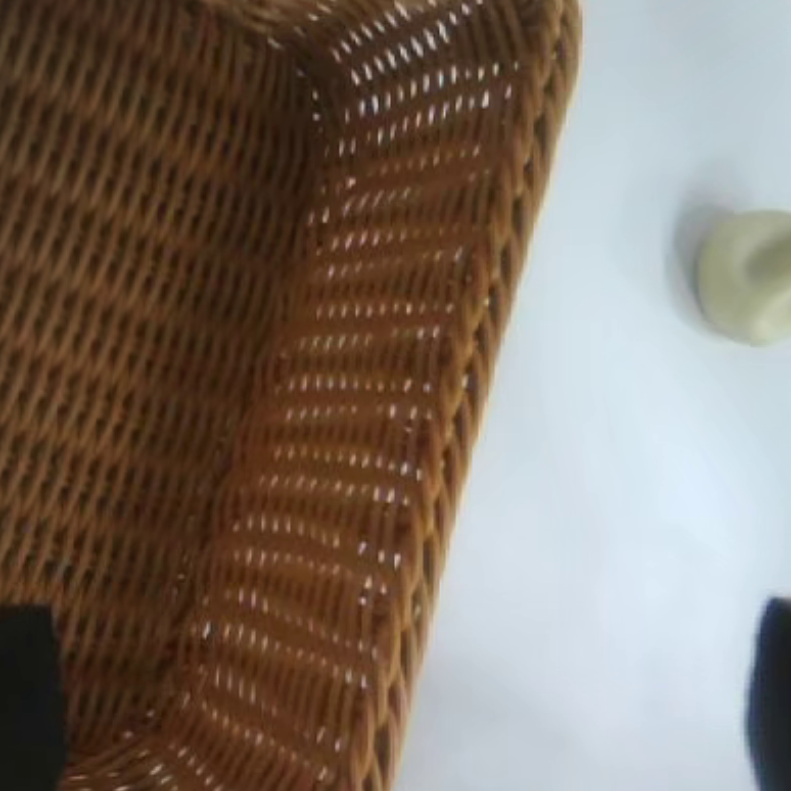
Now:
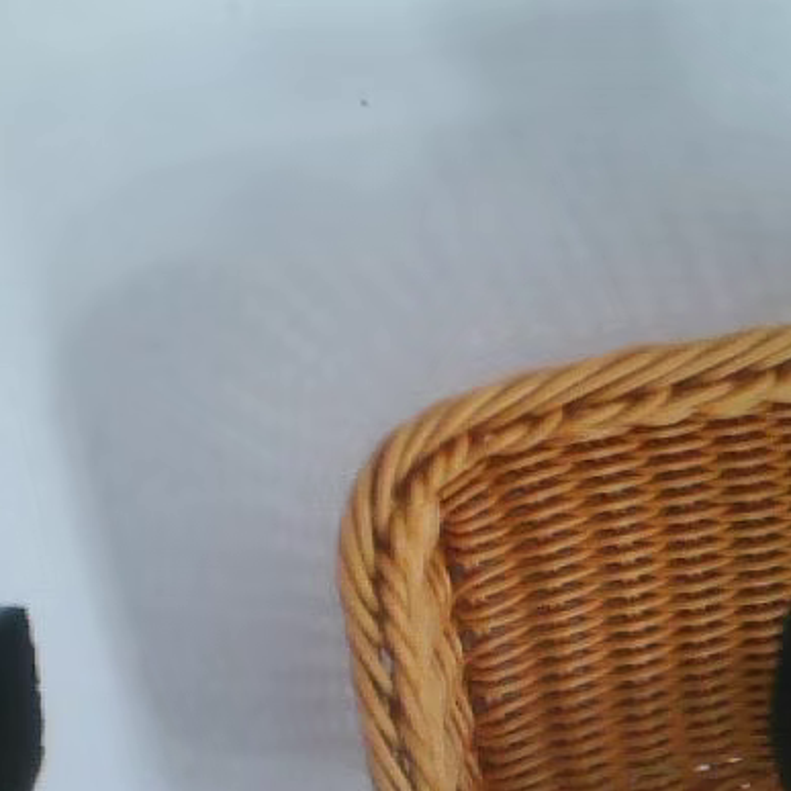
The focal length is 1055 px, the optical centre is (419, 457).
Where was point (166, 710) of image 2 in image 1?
out of view
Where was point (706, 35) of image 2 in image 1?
out of view
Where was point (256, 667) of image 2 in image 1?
out of view
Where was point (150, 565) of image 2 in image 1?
out of view
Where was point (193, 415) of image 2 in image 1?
out of view
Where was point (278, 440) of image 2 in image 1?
out of view
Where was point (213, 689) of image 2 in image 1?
out of view
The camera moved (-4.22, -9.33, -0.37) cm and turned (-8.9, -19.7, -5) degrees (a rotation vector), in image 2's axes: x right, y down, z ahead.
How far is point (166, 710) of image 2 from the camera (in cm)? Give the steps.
Same point in image 1: out of view, so can't triangulate
Depth ≈ 30.7 cm
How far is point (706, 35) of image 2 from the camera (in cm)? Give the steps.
Same point in image 1: out of view, so can't triangulate
Depth ≈ 30.3 cm
